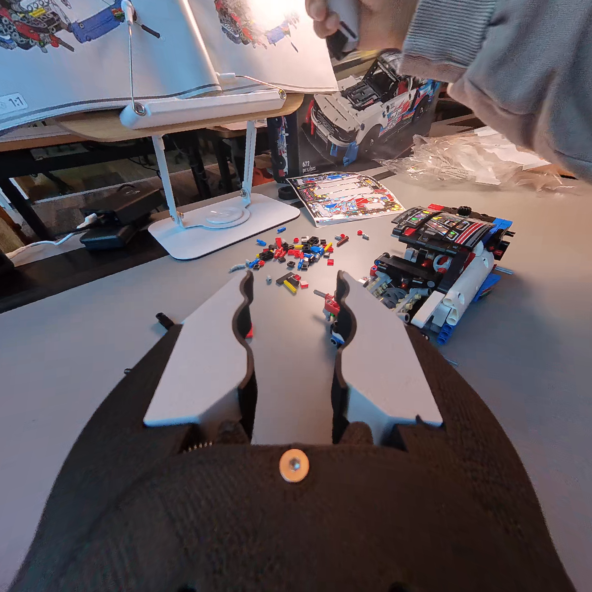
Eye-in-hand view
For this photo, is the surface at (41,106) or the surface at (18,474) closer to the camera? The surface at (18,474) is closest.
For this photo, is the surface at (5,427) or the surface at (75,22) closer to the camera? The surface at (5,427) is closest.
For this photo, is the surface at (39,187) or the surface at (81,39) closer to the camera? The surface at (81,39) is closest.
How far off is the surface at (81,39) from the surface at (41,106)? It comes to 7 centimeters.
